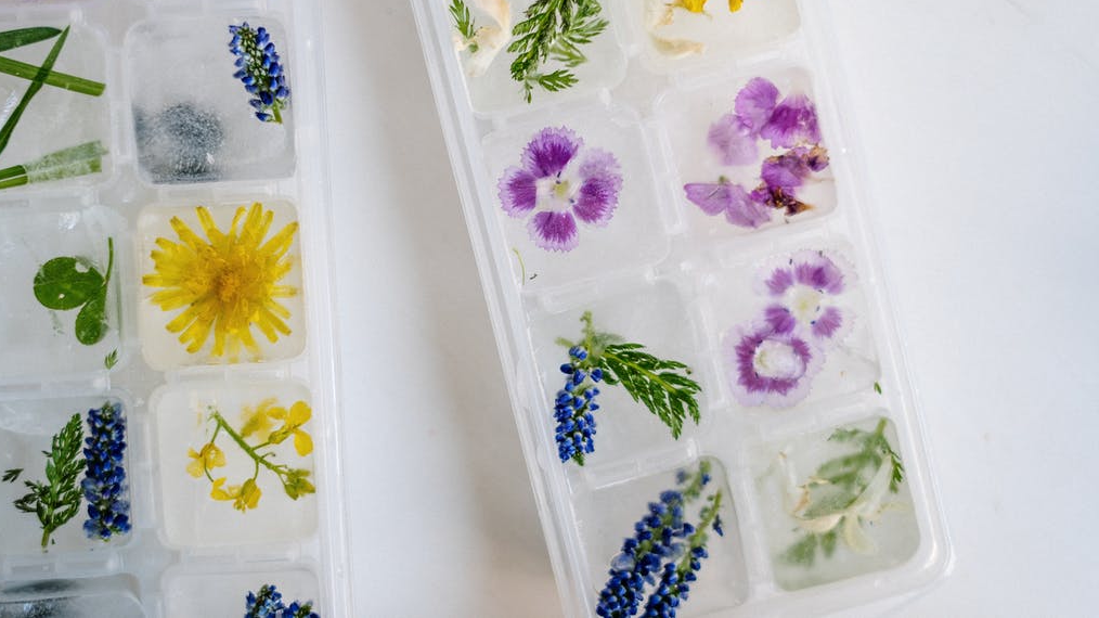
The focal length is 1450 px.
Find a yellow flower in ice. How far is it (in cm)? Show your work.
Location: (225, 281)
Edges: (170, 332), (298, 222)
Size in pixels = √((298 - 170)² + (332 - 222)²) = 169 px
Physical size ≈ 3.4 cm
Distance from the camera = focal length · physical size / size in pixels = 1450 · 3.4 / 169 = 29.2 cm
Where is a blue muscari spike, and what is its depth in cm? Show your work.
Location: (105, 474)
Edges: (105, 403), (105, 539)
Size in pixels = 539 - 403 = 136 px
Physical size ≈ 2.7 cm
Distance from the camera = focal length · physical size / size in pixels = 1450 · 2.7 / 136 = 28.8 cm
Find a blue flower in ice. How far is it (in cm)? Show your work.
Location: (661, 554)
Edges: (620, 617), (709, 464)
Size in pixels = √((709 - 620)² + (617 - 464)²) = 177 px
Physical size ≈ 3.6 cm
Distance from the camera = focal length · physical size / size in pixels = 1450 · 3.6 / 177 = 29.5 cm
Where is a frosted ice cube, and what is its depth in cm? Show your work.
Location: (593, 241)
Edges: (482, 172), (666, 228)
Size in pixels = √((666 - 482)² + (228 - 172)²) = 192 px
Physical size ≈ 3.9 cm
Distance from the camera = focal length · physical size / size in pixels = 1450 · 3.9 / 192 = 29.5 cm
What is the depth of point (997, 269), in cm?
31.7
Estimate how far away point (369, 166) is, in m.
0.314
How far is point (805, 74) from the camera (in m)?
0.294
